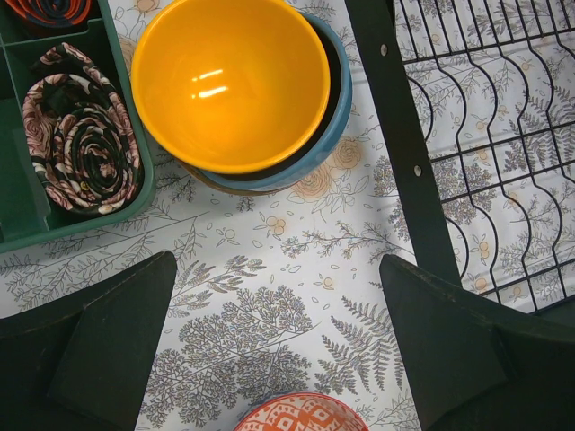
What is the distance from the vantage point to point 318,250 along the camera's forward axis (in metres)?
0.31

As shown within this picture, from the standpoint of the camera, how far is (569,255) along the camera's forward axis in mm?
362

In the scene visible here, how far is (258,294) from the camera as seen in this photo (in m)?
0.29

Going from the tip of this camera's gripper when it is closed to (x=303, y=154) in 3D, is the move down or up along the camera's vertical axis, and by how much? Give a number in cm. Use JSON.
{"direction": "up", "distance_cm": 5.4}

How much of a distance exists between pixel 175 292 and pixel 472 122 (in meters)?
0.32

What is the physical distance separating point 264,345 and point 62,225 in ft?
0.58

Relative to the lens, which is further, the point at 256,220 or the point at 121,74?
the point at 256,220

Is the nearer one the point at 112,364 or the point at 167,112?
the point at 112,364

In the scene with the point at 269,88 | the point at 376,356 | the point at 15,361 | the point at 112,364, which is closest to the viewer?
the point at 15,361

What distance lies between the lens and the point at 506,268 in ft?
1.13

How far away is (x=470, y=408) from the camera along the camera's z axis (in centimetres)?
8.1

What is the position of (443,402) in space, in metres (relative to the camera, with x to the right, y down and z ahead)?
(0.044, 0.050, 0.094)

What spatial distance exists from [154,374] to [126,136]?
18.2cm

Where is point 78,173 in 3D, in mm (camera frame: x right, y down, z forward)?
(-132, -29, 229)

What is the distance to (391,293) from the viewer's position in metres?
0.14

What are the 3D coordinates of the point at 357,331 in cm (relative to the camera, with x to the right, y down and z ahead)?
(6.8, 10.0, 31.0)

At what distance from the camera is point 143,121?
19.0cm

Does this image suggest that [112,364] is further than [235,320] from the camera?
No

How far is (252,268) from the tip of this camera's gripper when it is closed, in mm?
148

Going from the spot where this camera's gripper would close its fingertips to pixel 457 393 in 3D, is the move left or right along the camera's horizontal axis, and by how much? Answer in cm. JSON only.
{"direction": "right", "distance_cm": 4.5}

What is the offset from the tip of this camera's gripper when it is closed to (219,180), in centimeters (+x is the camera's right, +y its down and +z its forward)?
(-3.6, -4.2, 6.8)

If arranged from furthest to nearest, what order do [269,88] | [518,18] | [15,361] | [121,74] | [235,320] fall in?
1. [518,18]
2. [235,320]
3. [269,88]
4. [121,74]
5. [15,361]

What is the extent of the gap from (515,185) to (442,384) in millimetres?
332

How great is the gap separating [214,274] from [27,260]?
0.14 metres

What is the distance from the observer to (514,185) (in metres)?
0.35

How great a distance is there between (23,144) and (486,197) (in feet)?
1.33

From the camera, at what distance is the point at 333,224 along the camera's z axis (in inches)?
12.20
